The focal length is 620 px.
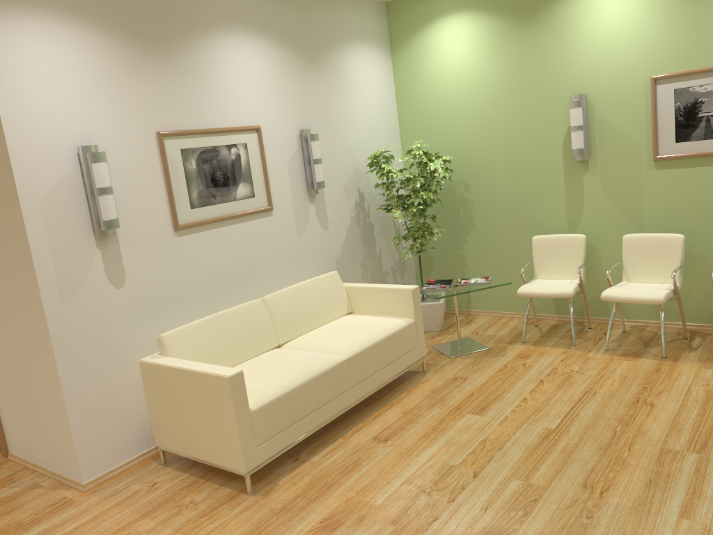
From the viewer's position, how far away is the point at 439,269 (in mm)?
6783

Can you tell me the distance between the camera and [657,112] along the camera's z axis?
5.17 metres

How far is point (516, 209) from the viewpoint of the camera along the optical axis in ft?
20.0

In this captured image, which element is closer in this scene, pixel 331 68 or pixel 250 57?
pixel 250 57

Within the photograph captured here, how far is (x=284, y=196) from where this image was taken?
5292 millimetres

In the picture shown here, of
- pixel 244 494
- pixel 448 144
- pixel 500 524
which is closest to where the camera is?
pixel 500 524

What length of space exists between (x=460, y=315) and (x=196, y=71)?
146 inches

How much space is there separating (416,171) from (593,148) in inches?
73.3

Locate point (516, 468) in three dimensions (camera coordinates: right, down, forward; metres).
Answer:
(0.92, 1.15, 3.52)

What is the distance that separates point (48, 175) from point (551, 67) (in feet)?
14.0

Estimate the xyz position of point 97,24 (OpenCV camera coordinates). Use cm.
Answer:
(-164, -155, 392)

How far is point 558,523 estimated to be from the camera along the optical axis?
118 inches

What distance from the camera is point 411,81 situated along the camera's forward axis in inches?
255

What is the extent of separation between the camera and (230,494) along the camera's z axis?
143 inches

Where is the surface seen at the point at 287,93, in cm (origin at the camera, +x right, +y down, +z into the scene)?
(-59, -149, 531)

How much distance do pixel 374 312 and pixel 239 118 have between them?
193 cm

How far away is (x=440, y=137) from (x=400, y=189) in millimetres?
709

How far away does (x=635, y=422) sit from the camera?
388 cm

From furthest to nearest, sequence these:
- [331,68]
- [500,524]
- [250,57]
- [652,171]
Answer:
[331,68], [652,171], [250,57], [500,524]

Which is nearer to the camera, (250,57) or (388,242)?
(250,57)

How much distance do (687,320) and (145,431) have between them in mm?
4538

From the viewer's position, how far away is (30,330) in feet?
12.6

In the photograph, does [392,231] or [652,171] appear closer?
[652,171]
